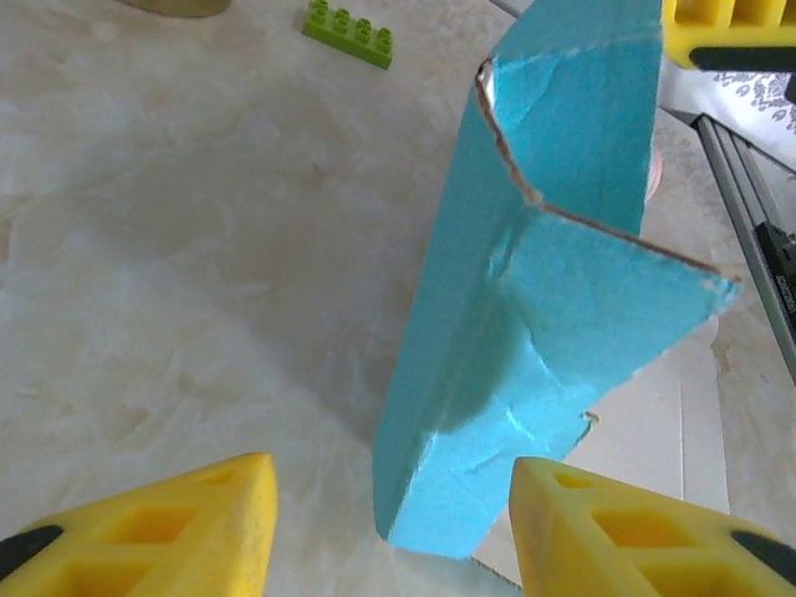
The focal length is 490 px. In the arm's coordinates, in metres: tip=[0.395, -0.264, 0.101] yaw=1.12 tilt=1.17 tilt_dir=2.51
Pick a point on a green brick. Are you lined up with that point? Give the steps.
Green brick: at (327, 25)
Where the gripper would land if lowered vertically: (287, 561)
Error right in the image ≈ -0.025 m, after correcting for the viewing angle (in raw pixels, the point is right of the landing spot)
Error up in the image ≈ 0.319 m
Image right, in the arm's axes = (cos(yaw), sin(yaw)) = (cos(1.12), sin(1.12)) = (0.436, 0.900)
Image up, in the arm's axes = (-sin(yaw), cos(yaw)) = (-0.900, 0.436)
Move = error right × image right + error up × image up = -0.025 × (0.436, 0.900) + 0.319 × (-0.900, 0.436) = (-0.298, 0.117) m
Goal = tip + move = (0.395, -0.264) + (-0.298, 0.117) = (0.097, -0.147) m
Length of the move = √((-0.298)² + 0.117²) = 0.320 m
Lined up (within 0.02 m)? 0.320 ≥ 0.02, so no
